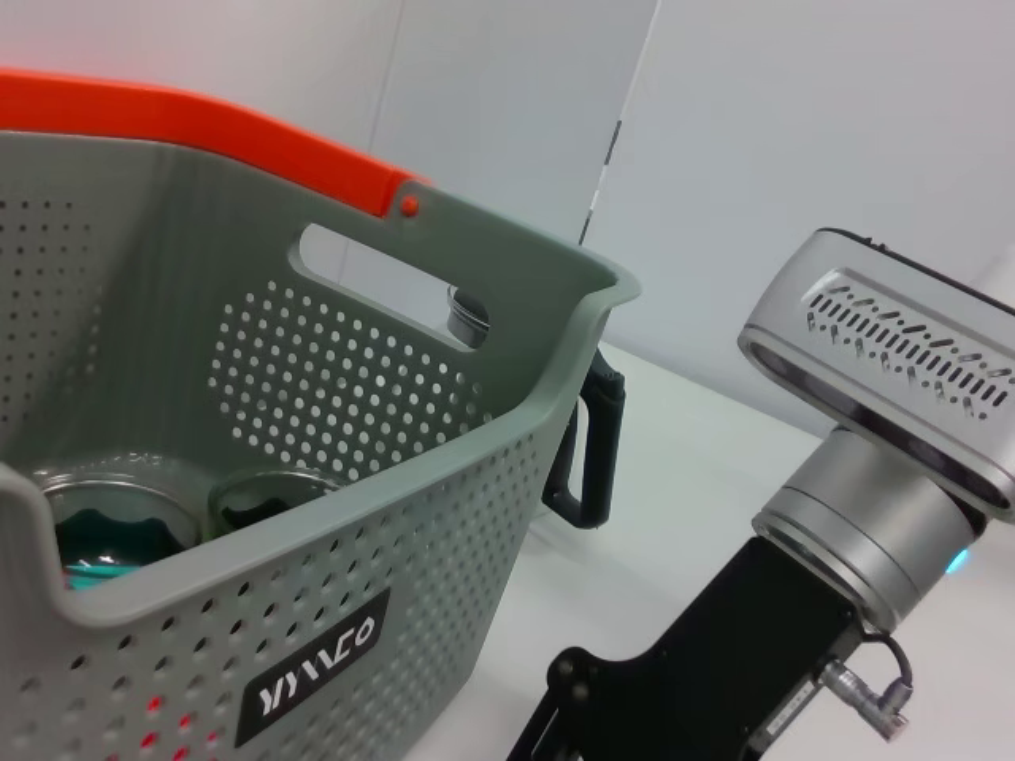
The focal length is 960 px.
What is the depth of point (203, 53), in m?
0.47
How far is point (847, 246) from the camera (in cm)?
29.9
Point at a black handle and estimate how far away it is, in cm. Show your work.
Position in the image: (605, 395)
Opposite edges: (570, 521), (619, 372)
Size in the image = sqrt((619 - 570)^2 + (521 - 372)^2) = 157 px
Real size ≈ 9.2 cm
Depth = focal length * real size / size in the image = 960 * 9.2 / 157 = 56.3 cm
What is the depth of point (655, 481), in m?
0.69
